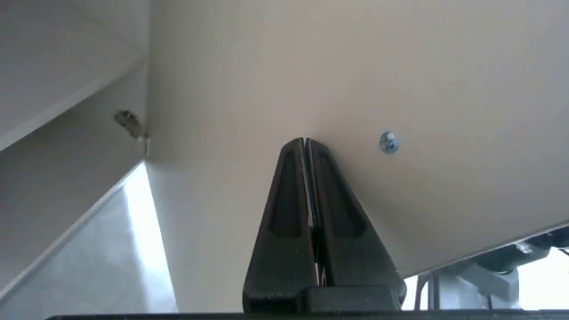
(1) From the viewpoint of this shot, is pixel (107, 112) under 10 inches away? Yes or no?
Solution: No.
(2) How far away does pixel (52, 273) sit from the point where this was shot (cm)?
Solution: 57.7
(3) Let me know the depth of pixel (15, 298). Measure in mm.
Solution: 536
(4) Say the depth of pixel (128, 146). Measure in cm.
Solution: 64.6
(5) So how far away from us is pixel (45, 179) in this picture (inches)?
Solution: 21.4
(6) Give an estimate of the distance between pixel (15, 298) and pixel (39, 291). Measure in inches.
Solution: 1.3
